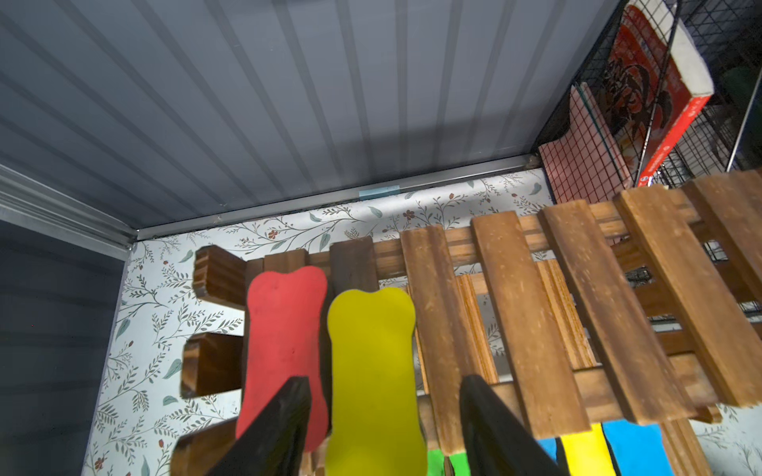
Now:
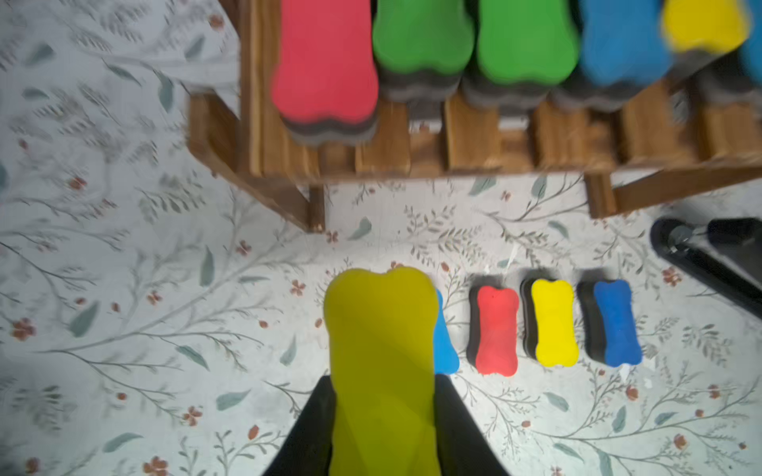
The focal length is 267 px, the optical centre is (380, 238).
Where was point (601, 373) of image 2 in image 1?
out of view
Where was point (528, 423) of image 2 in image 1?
out of view
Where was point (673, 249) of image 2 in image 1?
out of view
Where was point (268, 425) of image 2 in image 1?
out of view
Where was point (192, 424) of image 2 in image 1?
out of view
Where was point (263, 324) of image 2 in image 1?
out of view
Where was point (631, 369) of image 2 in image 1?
out of view
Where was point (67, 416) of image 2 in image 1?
out of view
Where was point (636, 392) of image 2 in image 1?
out of view
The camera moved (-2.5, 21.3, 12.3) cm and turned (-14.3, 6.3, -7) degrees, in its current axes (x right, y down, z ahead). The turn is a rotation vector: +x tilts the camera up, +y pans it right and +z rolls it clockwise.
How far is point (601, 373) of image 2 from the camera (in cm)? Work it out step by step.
Match in image 1: out of view, so can't triangulate
Estimated depth ≈ 24.8 cm
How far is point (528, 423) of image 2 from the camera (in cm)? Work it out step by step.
Match in image 1: out of view, so can't triangulate
Estimated depth ≈ 23.9 cm
